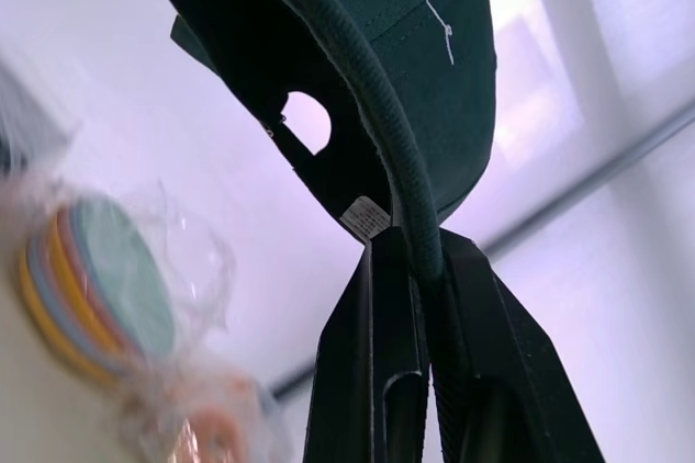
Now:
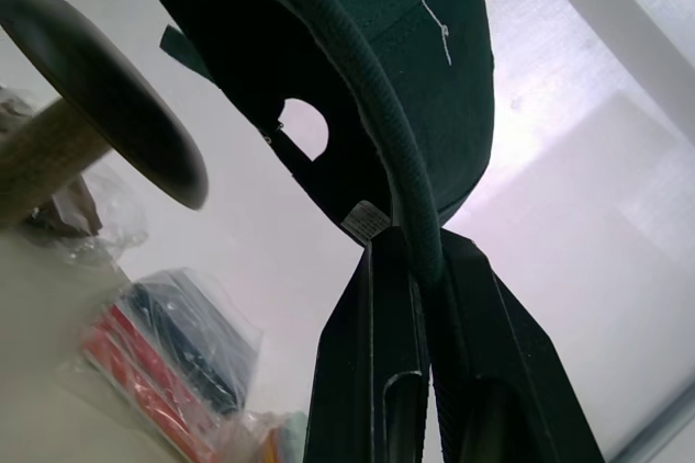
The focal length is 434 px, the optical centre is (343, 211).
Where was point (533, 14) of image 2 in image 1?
out of view
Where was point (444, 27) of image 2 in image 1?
moved
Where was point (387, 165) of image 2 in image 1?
on the gripper
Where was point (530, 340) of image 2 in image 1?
on the gripper
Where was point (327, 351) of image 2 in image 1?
on the gripper
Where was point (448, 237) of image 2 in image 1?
on the gripper
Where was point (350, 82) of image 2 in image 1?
on the gripper
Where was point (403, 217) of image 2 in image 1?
on the gripper
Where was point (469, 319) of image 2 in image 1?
on the gripper
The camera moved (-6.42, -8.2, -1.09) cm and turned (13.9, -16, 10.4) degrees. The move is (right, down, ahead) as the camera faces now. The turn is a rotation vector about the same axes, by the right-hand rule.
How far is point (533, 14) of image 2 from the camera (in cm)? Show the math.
Match in image 1: out of view, so can't triangulate
Depth ≈ 68.6 cm
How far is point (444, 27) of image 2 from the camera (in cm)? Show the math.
Match in image 1: it moved, so can't triangulate
Depth ≈ 13.6 cm
